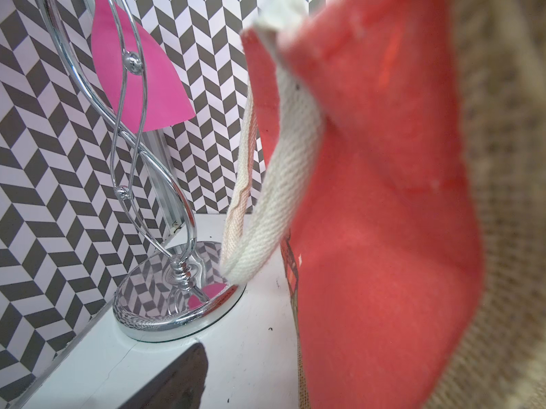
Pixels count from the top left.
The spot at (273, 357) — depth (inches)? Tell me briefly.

The range from the camera to the spot at (273, 357) is 8.8 in.

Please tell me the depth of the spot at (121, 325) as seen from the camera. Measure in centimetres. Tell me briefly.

Relative to the camera, the spot at (121, 325) sits at a depth of 27.5 cm.

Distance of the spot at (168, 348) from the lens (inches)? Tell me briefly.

The spot at (168, 348) sits 10.0 in from the camera.

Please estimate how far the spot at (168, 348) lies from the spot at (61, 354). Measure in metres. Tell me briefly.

The distance from the spot at (168, 348) to the spot at (61, 354) is 0.147 m.

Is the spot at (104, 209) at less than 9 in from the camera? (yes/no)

No.

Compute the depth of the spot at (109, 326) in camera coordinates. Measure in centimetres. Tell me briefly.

The depth of the spot at (109, 326) is 28.8 cm.

